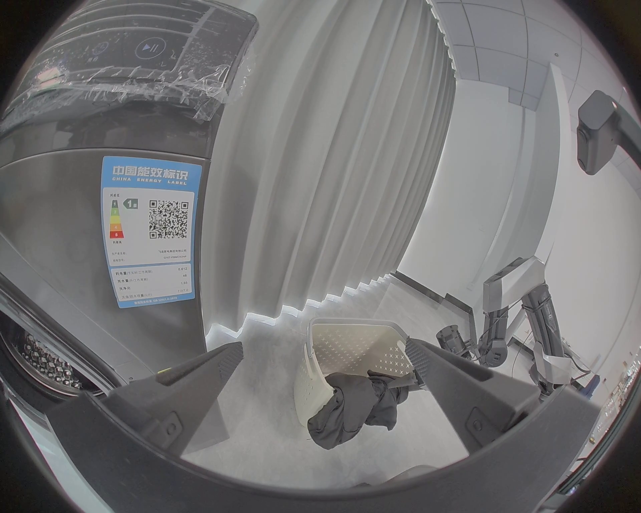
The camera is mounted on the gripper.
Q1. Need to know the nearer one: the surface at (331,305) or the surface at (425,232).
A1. The surface at (331,305).

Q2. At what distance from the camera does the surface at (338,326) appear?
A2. 57.1 cm.

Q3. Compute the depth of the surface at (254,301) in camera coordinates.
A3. 86.0 cm.

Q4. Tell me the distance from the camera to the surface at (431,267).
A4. 196.2 cm.

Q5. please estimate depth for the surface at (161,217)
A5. 8.9 cm.

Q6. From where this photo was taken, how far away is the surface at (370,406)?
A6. 30.9 cm.

